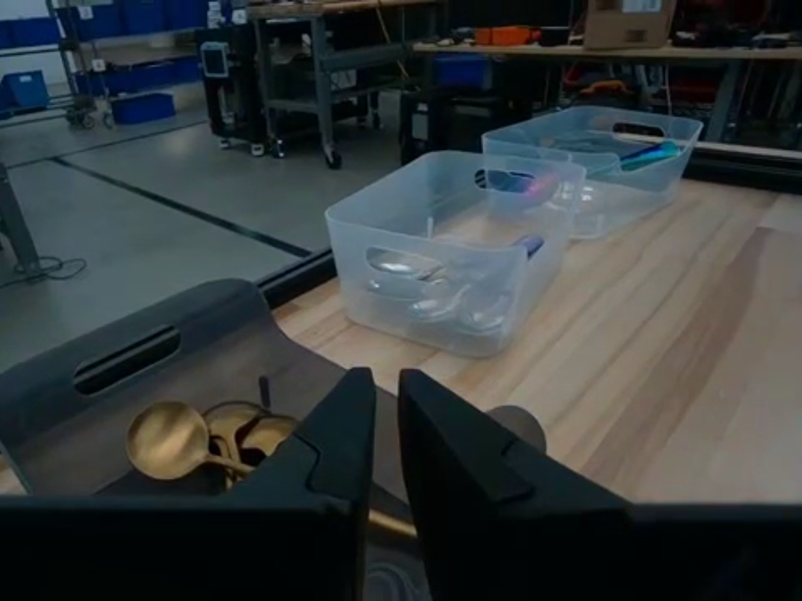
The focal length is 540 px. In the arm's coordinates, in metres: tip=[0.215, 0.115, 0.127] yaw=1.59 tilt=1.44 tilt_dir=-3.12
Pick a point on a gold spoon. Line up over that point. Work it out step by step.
Gold spoon: pixel (167, 436)
Going straight down, the gripper lands: below the picture
Offset right in the picture ~ -0.098 m
Offset up in the picture ~ 0.114 m
Picture right, in the arm's axes = (cos(yaw), sin(yaw)) = (cos(1.59), sin(1.59)) = (-0.019, 1.000)
Picture up, in the arm's axes = (-sin(yaw), cos(yaw)) = (-1.000, -0.019)
Move = offset right * picture right + offset up * picture up = -0.098 * (-0.019, 1.000) + 0.114 * (-1.000, -0.019) = (-0.112, -0.100) m
Target = tip + move = (0.215, 0.115) + (-0.112, -0.100) = (0.103, 0.015) m
Distance to move = sqrt((-0.112)**2 + (-0.100)**2) = 0.150 m
Lined up already (within 0.02 m)? 0.150 >= 0.02, so no
